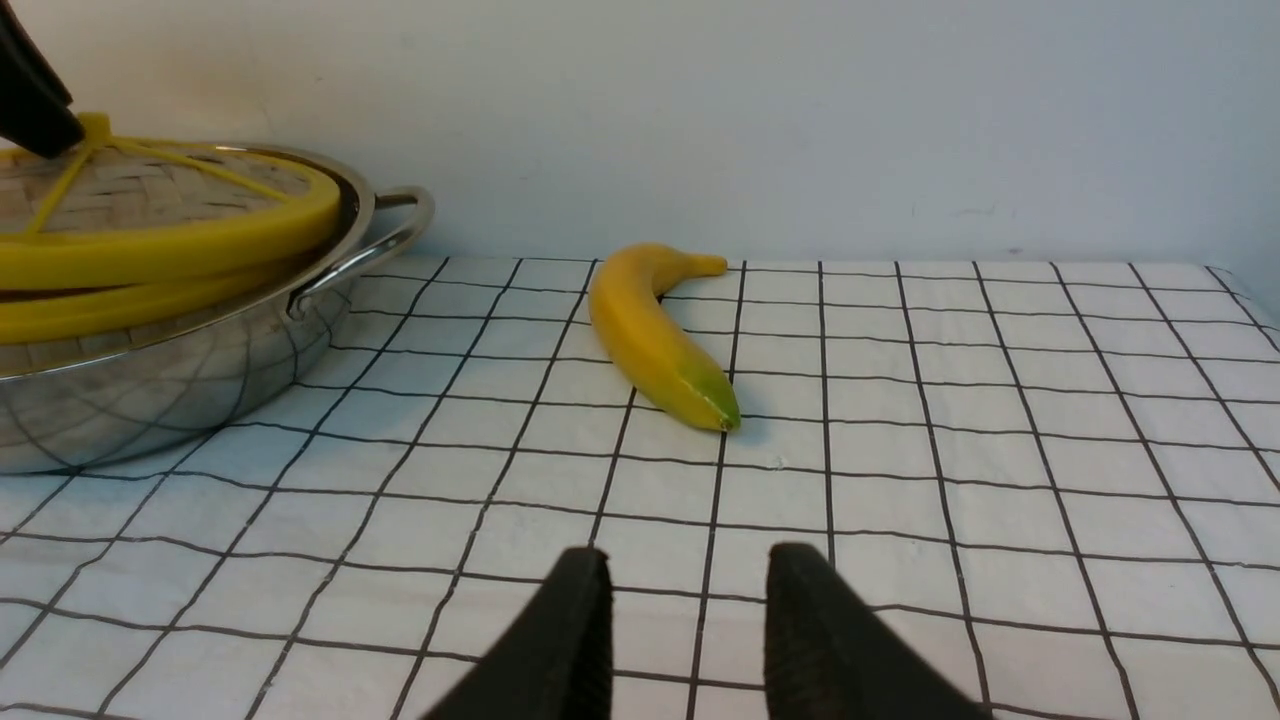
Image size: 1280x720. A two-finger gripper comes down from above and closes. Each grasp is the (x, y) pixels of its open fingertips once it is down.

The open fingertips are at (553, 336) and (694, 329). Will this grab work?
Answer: Yes

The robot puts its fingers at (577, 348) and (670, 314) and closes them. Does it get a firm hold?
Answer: Yes

